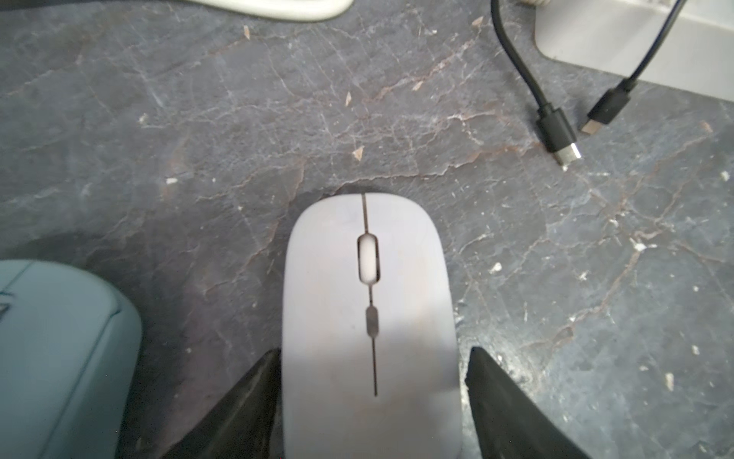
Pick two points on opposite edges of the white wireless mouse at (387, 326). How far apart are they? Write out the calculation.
True size ≈ 5.4 cm
Opposite edges: (283, 326), (453, 326)
Size in the image = 453 − 283 = 170 px
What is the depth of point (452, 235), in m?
0.109
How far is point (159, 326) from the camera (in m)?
0.094
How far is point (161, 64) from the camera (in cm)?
10.8
